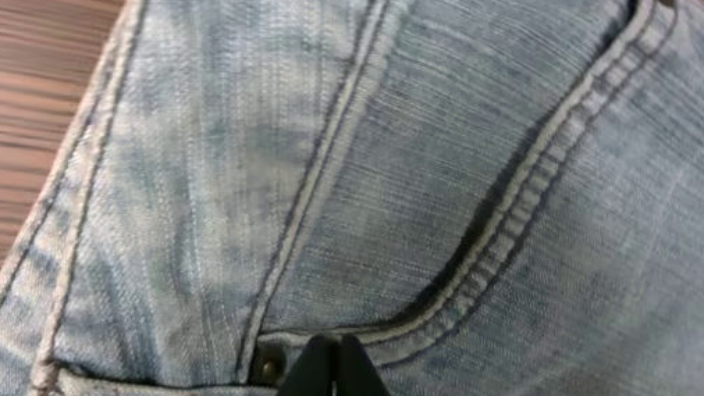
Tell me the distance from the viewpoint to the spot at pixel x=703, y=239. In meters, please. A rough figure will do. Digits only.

0.14

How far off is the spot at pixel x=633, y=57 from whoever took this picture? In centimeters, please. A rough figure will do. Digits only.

12

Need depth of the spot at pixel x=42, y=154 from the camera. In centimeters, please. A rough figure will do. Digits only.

8

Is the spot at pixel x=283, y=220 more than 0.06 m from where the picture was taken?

yep

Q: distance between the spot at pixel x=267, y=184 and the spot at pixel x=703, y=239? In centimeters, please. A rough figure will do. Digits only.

13

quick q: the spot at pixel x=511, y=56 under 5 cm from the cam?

nope

